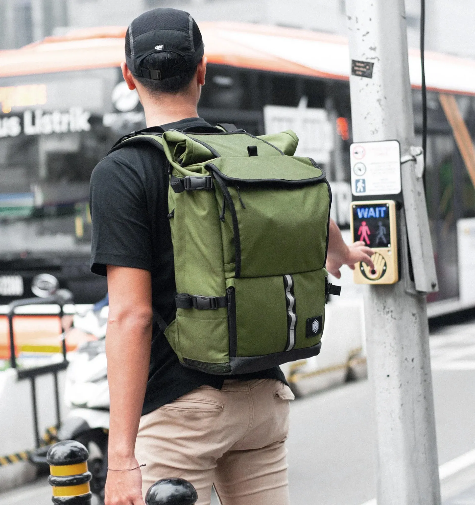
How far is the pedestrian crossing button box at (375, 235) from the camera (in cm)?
598.0
